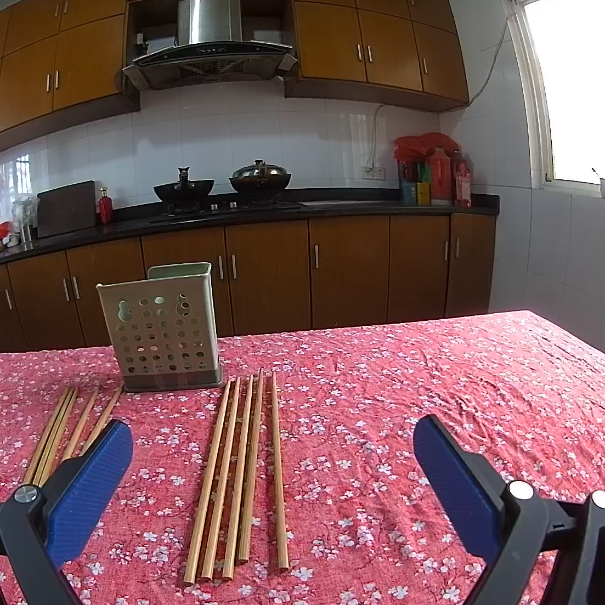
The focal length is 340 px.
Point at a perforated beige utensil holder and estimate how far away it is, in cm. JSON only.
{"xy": [159, 320], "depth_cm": 36.9}
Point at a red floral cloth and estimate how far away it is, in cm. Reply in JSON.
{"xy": [382, 572], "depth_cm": 17.3}
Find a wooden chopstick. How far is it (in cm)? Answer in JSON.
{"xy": [224, 401], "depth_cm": 37.0}
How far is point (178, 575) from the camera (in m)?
0.176
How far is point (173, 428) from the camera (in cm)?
33.3
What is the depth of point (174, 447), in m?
0.306
